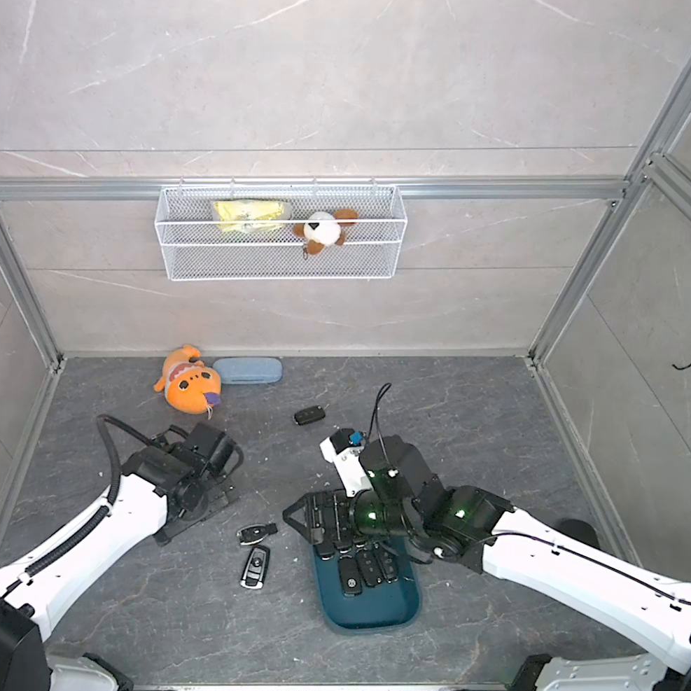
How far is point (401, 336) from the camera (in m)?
1.24
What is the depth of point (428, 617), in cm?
85.0
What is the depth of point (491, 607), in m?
0.86
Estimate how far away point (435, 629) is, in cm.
83.7
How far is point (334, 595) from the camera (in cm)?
86.6
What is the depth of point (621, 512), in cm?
102.6
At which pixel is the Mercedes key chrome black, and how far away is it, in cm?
(253, 533), 92.9 cm
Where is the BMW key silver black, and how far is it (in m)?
(256, 563), 0.886 m
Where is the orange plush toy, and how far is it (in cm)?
(191, 386), 106.2 cm
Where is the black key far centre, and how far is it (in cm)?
(313, 414), 110.5 cm
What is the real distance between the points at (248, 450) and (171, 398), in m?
0.20
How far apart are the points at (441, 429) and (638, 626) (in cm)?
66.6
